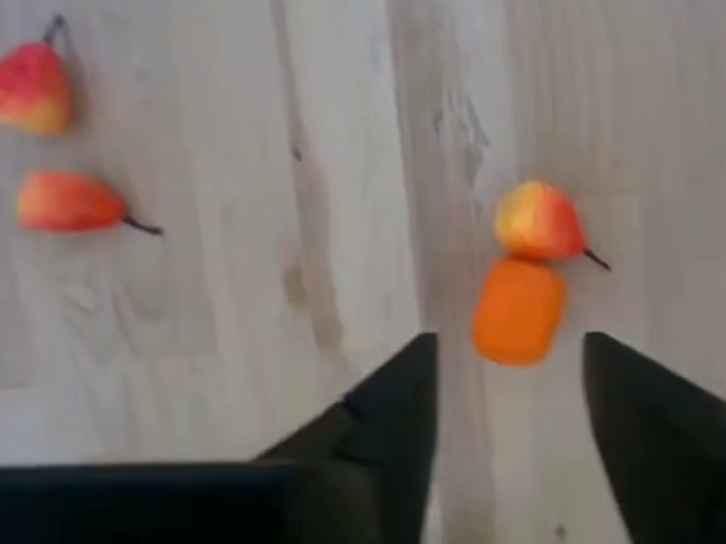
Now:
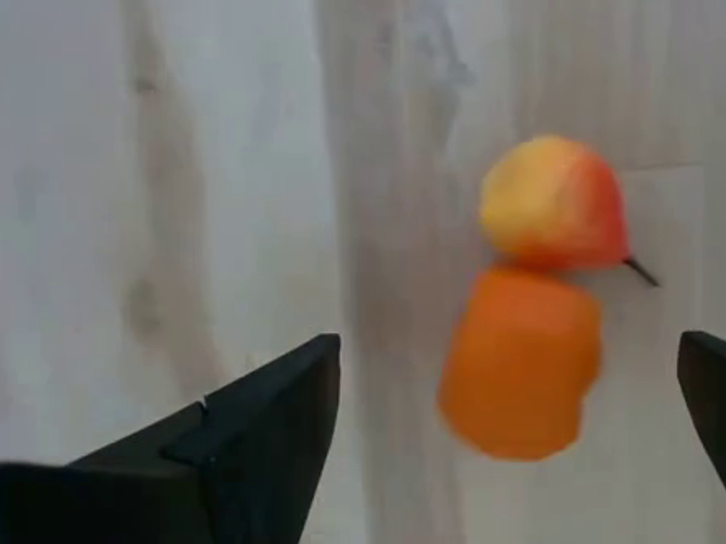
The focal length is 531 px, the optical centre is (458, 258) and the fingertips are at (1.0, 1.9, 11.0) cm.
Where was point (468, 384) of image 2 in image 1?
[487, 326]
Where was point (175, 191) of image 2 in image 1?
[314, 216]
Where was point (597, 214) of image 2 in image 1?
[561, 230]
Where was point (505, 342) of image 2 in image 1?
[506, 300]
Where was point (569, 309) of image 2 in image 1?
[543, 282]
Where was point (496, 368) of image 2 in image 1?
[502, 315]
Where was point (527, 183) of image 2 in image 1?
[518, 211]
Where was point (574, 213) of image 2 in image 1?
[545, 229]
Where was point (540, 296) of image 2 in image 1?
[528, 276]
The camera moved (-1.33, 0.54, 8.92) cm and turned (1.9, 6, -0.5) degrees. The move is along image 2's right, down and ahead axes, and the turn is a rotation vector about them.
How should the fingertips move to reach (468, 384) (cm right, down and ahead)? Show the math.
Same point in image 1: (487, 326)
Lens distortion: small
With the camera's turn undone = (487, 326) rotated by (-1.9, -6, 0.5) degrees = (431, 344)
Parallax in y = 344 − 384 = -40 px
Pixels from centre = 344 − 258 = 86 px
Depth = (focal length × move down − pixels from centre × move ahead) ÷ parallax = (531 × 0.54 − 86 × 8.92) ÷ (-40) = (286.74 − 767.12) ÷ (-40) = -480.38 ÷ (-40) = 12.0 cm
Right of the camera = (x − centre x) × depth ÷ focal length = (468 − 458) × 12.0 ÷ 531 = 0.2 cm
Down from the camera = (y − centre y) × depth ÷ focal length = (384 − 258) × 12.0 ÷ 531 = 2.8 cm
From the fingertips = (right, down, depth) − fingertips = (0.2, 2.8, 12.0) − (1.0, 1.9, 11.0) = (-0.8, 0.9, 1.0) cm
Between the fingers? maybe
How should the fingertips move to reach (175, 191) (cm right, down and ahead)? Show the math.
Same point in image 1: (314, 216)
Lens distortion: small
With the camera's turn undone = (314, 216) rotated by (-1.9, -6, 0.5) degrees = (253, 231)
Parallax in x = 253 − 175 = 78 px
Pixels from centre = 253 − 458 = -205 px
Depth = (focal length × move right − pixels from centre × move ahead) ÷ parallax = (531 × (-1.33) − (-205) × 8.92) ÷ 78 = (-706.23 − (-1828.6)) ÷ 78 = 1122.37 ÷ 78 = 14.4 cm
Right of the camera = (x − centre x) × depth ÷ focal length = (175 − 458) × 14.4 ÷ 531 = -7.7 cm
Down from the camera = (y − centre y) × depth ÷ focal length = (191 − 258) × 14.4 ÷ 531 = -1.8 cm
From the fingertips = (right, down, depth) − fingertips = (-7.7, -1.8, 14.4) − (1.0, 1.9, 11.0) = (-8.7, -3.7, 3.4) cm
Between the fingers? no
